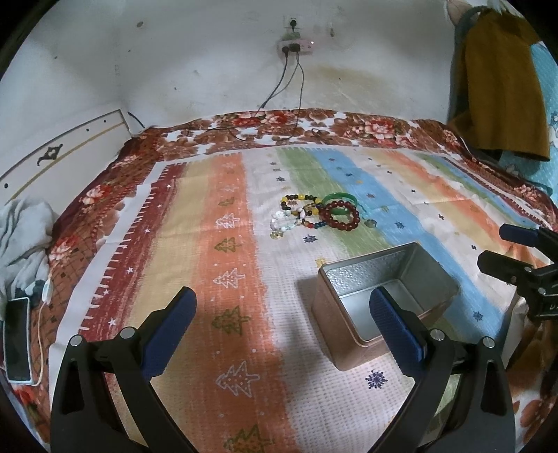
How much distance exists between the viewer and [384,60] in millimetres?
843

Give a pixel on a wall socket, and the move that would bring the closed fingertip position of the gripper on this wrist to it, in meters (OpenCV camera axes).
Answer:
(295, 45), offset (0.062, -0.920, 0.613)

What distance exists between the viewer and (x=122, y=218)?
38.9 centimetres

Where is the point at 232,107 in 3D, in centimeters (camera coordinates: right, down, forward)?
(-26.2, -64.4, 96.9)

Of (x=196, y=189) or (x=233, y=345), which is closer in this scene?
(x=233, y=345)

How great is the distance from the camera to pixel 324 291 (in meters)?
0.195

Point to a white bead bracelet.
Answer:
(284, 221)

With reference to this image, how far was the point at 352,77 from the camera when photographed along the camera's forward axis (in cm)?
92.1

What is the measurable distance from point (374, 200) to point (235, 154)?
18.02 inches

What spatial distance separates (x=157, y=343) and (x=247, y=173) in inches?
20.81

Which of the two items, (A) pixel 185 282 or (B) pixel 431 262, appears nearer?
(B) pixel 431 262

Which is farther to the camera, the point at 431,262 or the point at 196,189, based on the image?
the point at 196,189

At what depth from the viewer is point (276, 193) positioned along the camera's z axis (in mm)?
461

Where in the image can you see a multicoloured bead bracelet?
(300, 202)

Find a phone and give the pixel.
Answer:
[16,343]

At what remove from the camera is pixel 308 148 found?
722mm

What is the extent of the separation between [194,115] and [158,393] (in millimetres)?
1182

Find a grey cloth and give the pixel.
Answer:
[21,237]

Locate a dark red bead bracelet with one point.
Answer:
(341, 215)

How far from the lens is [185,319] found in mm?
91

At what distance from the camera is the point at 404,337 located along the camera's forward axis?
0.223 feet

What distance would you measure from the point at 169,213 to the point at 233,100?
2.755ft

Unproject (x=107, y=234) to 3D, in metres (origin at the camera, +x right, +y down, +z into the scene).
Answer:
(-0.369, 0.009, 0.340)
